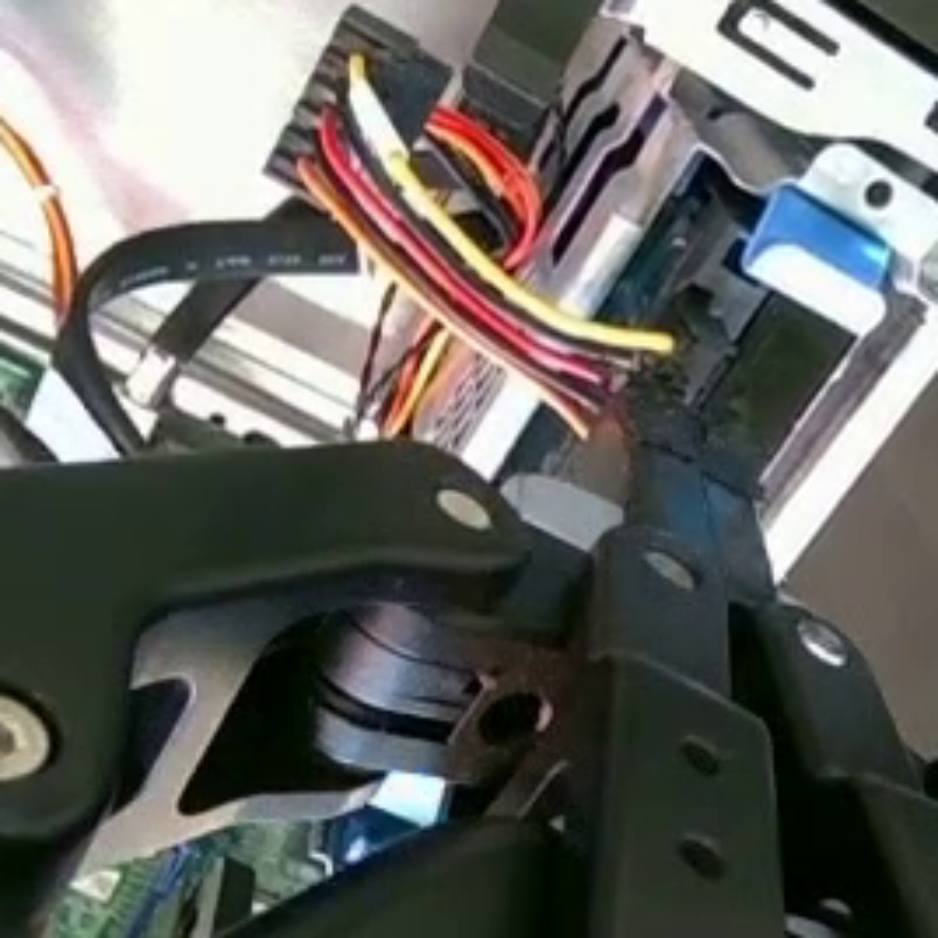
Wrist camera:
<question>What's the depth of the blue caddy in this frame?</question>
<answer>15.9 cm.</answer>
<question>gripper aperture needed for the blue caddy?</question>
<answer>1.7 cm.</answer>
